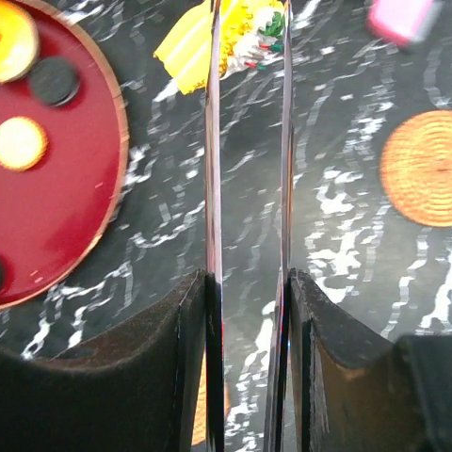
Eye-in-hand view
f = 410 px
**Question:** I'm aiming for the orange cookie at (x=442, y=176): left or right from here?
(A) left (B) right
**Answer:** B

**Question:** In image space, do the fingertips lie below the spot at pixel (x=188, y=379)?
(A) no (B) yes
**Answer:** A

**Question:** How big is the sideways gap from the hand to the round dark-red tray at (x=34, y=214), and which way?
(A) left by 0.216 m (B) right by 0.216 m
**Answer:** A

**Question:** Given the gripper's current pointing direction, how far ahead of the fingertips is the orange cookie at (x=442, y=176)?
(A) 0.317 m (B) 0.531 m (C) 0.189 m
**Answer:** C

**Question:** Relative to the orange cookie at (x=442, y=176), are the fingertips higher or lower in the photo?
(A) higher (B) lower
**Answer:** B

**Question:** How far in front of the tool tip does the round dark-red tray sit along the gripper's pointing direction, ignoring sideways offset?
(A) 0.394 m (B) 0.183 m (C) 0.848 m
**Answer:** B

